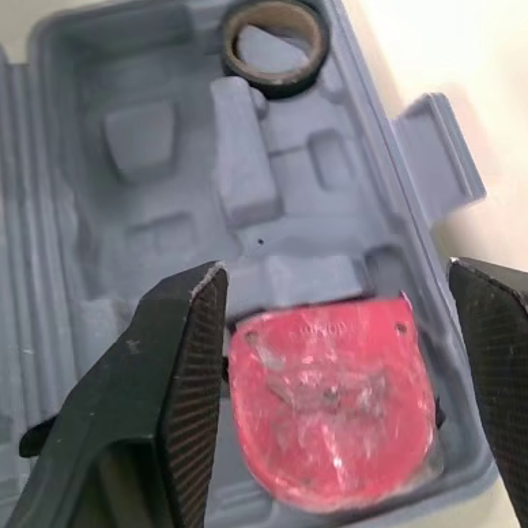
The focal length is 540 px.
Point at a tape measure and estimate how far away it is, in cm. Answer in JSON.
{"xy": [331, 399], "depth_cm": 15.3}
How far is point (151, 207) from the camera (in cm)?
18.7
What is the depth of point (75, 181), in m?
0.187
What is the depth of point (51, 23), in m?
0.197
